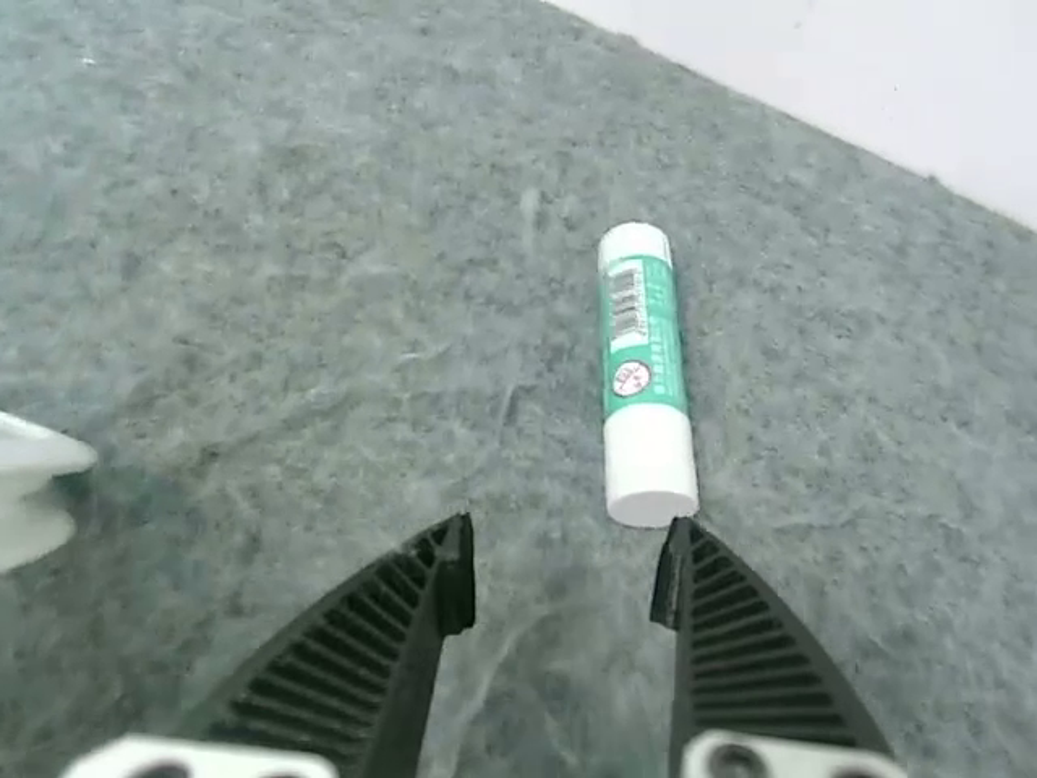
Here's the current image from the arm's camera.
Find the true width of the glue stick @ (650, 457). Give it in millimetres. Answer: 25 millimetres
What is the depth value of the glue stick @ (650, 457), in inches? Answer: 8.5 inches
